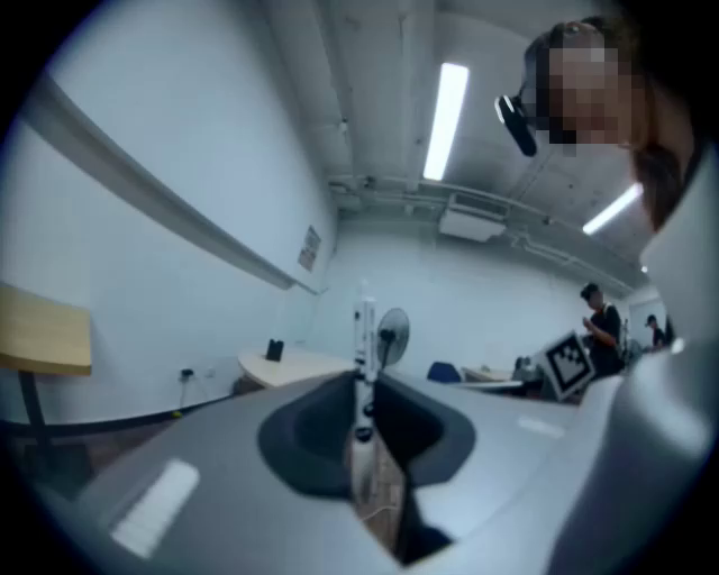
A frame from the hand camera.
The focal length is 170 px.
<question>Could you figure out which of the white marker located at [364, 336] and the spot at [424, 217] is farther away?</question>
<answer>the spot at [424, 217]</answer>
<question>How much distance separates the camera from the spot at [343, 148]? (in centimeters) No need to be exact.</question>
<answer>approximately 179 centimeters</answer>
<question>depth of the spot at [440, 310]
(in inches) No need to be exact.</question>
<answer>approximately 95 inches</answer>
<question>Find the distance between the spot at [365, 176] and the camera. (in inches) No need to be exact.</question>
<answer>approximately 79 inches</answer>
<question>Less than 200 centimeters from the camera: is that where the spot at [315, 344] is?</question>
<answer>no</answer>
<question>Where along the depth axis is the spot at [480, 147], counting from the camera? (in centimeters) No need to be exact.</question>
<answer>approximately 143 centimeters</answer>
